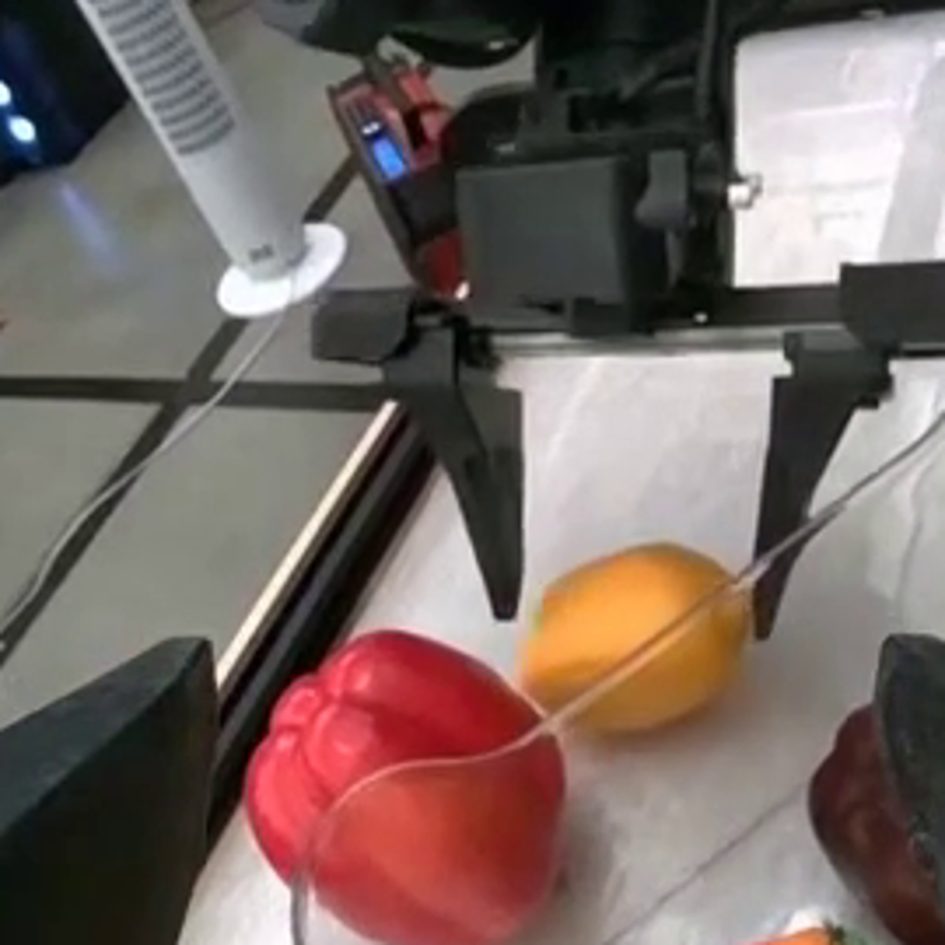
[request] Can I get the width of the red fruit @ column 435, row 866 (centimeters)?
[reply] 9cm
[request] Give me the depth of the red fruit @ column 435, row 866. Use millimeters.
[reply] 283mm
